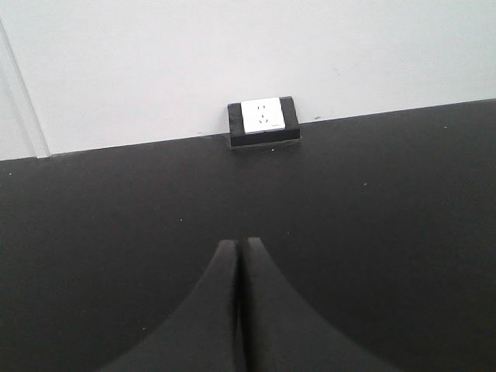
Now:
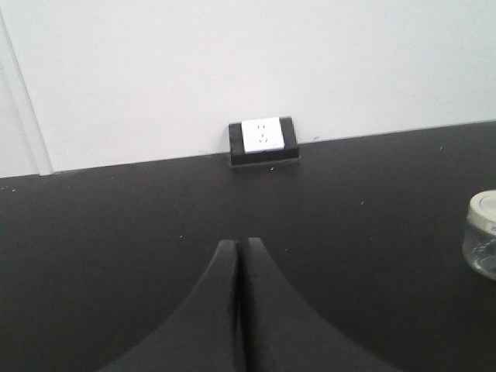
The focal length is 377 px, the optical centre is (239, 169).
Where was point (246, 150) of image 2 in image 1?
[246, 131]
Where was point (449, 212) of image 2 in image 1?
[454, 195]
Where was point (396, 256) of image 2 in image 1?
[399, 240]
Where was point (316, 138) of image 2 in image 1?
[318, 118]
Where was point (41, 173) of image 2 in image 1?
[38, 156]
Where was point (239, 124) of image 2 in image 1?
[238, 104]
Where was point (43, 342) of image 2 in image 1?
[42, 330]
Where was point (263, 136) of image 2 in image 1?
[263, 116]
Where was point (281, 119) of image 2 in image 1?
[282, 99]
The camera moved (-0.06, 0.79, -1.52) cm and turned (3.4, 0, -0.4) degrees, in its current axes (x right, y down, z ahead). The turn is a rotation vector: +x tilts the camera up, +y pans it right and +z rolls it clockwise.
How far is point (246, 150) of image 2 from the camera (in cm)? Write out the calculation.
Same point in image 1: (246, 131)
Lens distortion: small
Without the rotation = (246, 131) rotated by (-3.4, 0, 0.4) degrees = (246, 154)
Parallax in y = 154 - 150 = 4 px, too small to triangulate
Depth ≈ 80.6 cm
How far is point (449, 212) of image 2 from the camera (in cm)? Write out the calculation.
Same point in image 1: (454, 195)
Lens distortion: small
Without the rotation = (454, 195) rotated by (-3.4, 0, 0.4) degrees = (455, 219)
Parallax in y = 219 - 212 = 7 px, too small to triangulate
Depth ≈ 56.4 cm
